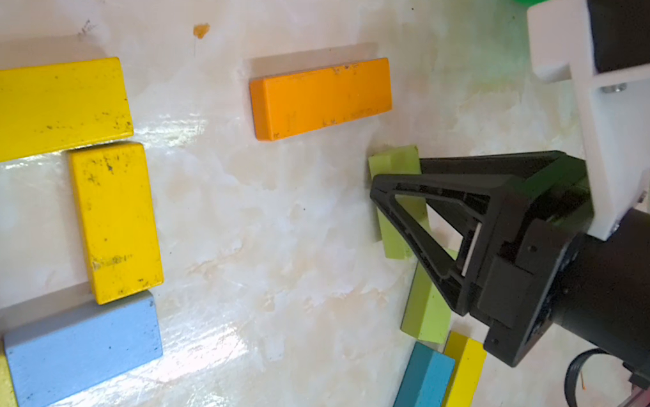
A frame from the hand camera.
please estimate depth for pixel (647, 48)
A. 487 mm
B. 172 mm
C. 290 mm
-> B
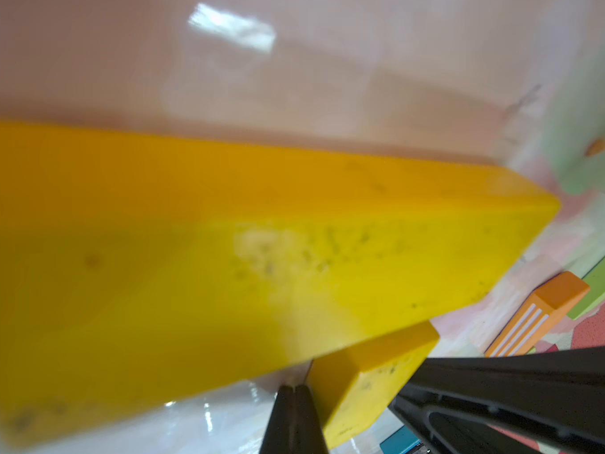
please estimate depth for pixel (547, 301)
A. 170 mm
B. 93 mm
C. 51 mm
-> A
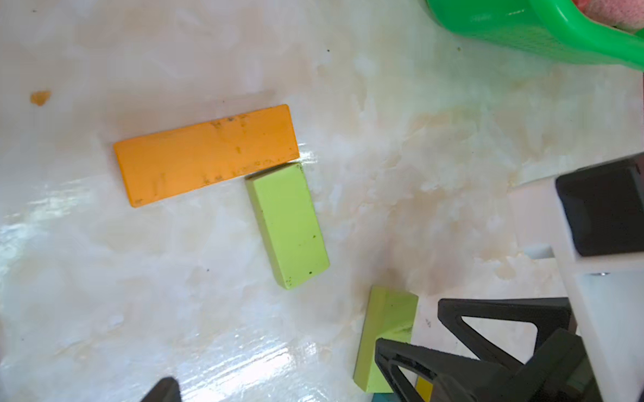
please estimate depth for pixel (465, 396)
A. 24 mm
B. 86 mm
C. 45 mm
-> B
